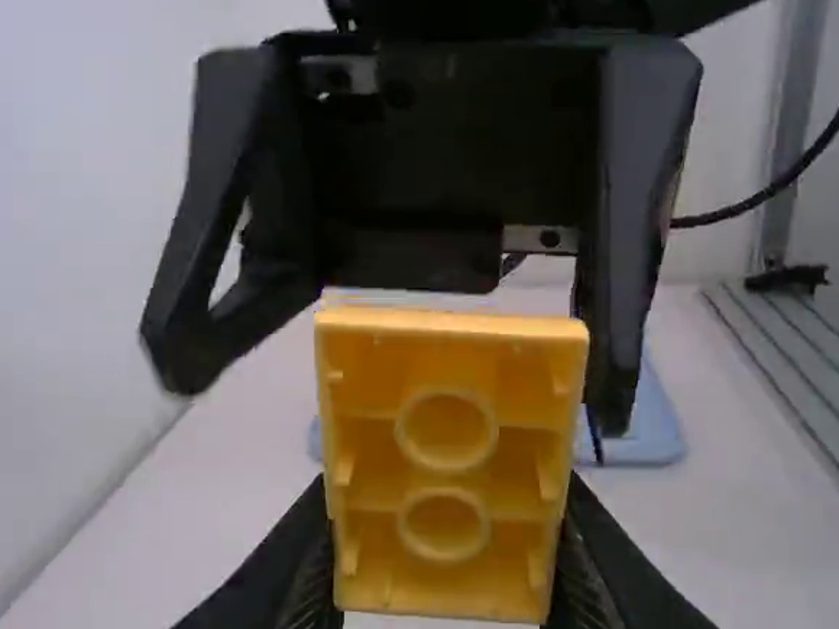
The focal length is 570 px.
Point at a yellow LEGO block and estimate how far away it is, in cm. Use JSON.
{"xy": [449, 488], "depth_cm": 7.2}
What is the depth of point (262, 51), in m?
0.127
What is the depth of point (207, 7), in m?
0.776
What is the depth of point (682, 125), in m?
0.106
